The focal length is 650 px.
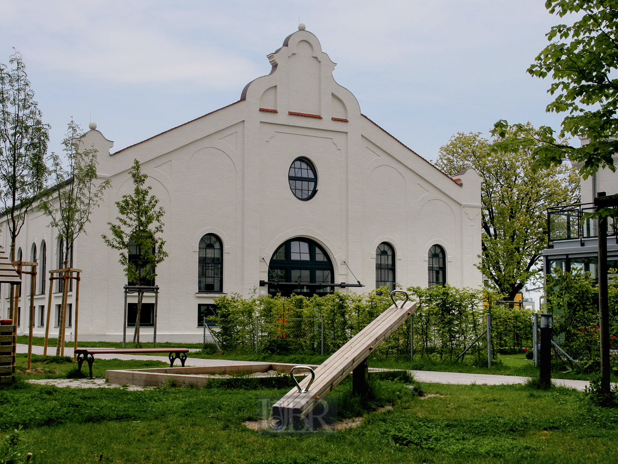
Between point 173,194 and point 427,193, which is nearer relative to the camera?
point 173,194

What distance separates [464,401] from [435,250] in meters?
25.6

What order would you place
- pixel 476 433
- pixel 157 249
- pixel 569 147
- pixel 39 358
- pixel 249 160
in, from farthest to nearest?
pixel 249 160
pixel 157 249
pixel 39 358
pixel 569 147
pixel 476 433

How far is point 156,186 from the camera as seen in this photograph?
28943mm

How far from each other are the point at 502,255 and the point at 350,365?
3363 centimetres

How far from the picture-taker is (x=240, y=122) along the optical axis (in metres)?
31.2

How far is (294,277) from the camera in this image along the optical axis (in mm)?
31524

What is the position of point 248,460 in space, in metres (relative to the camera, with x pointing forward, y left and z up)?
(6.35, 0.60, -2.24)

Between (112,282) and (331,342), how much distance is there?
38.4 feet

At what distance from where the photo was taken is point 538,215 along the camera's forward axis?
41.4 m

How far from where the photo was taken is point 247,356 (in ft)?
66.7

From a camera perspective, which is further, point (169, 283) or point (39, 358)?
point (169, 283)

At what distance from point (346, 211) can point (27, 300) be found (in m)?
18.0

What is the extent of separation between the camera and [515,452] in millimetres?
6782

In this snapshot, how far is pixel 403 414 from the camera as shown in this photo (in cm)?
884

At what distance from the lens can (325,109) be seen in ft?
110

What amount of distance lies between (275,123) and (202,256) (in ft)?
25.0

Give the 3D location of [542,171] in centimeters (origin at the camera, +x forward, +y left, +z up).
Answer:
(4159, -1486, 385)

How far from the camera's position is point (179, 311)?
93.7ft

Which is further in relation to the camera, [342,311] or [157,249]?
[157,249]

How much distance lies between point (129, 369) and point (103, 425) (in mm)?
7440

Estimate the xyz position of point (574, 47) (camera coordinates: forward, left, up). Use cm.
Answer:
(995, -405, 282)

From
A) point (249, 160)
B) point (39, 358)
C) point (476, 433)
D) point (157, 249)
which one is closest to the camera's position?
point (476, 433)
